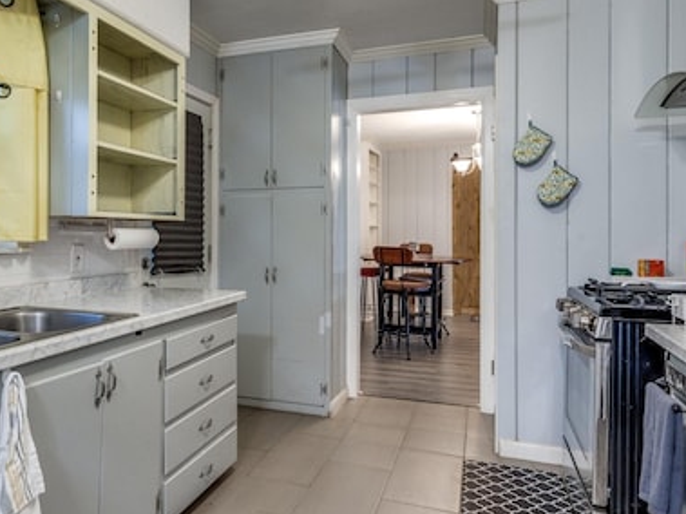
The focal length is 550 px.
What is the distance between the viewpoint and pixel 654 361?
2.10m

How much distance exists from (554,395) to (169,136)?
2.46 meters

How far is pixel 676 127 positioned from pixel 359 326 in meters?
2.34

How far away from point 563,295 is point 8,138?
2.77m

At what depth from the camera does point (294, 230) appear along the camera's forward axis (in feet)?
12.2

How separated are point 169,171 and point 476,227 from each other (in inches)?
243

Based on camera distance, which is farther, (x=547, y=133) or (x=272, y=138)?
(x=272, y=138)

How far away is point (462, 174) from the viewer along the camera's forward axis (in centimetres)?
813

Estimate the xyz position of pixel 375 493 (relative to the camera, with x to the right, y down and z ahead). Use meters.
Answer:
(0.14, 1.10, 2.65)

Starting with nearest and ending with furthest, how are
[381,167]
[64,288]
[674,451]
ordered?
[674,451] < [64,288] < [381,167]

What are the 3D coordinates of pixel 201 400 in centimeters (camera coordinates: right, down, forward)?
(-62, 62, 232)

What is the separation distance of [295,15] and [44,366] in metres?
2.63

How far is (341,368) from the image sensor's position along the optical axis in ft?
13.3

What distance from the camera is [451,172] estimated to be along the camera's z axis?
829 centimetres

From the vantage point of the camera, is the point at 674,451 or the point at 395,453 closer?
the point at 674,451

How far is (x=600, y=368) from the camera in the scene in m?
2.13

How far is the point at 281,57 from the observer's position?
368 cm

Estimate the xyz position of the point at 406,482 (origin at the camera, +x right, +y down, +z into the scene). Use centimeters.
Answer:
(29, 110, 278)

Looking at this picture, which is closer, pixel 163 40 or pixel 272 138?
pixel 163 40

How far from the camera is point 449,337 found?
659 cm

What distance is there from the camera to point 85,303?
216 centimetres

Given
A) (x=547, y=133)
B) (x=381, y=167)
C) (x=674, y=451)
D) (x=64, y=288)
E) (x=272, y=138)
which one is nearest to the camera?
(x=674, y=451)

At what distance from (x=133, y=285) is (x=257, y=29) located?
187 centimetres
